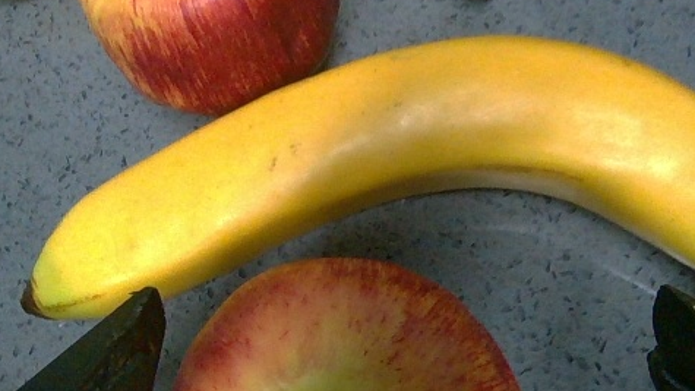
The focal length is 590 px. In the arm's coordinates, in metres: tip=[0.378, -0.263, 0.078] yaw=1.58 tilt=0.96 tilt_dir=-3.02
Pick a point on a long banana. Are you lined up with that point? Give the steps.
Long banana: at (433, 144)
Going straight down, the gripper lands at: (395, 297)
Gap right in the picture ≈ 0.009 m
Gap up in the picture ≈ 0.042 m
Picture right, in the arm's axes = (cos(yaw), sin(yaw)) = (cos(1.58), sin(1.58)) = (-0.009, 1.000)
Picture up, in the arm's axes = (-sin(yaw), cos(yaw)) = (-1.000, -0.009)
Move = gap right · picture right + gap up · picture up = 0.009 · (-0.009, 1.000) + 0.042 · (-1.000, -0.009) = (-0.042, 0.009) m
New position = tip + move = (0.378, -0.263) + (-0.042, 0.009) = (0.336, -0.254) m
Length of the move = √((-0.042)² + 0.009²) = 0.043 m
Lined up (within 0.02 m)? 0.043 ≥ 0.02, so no
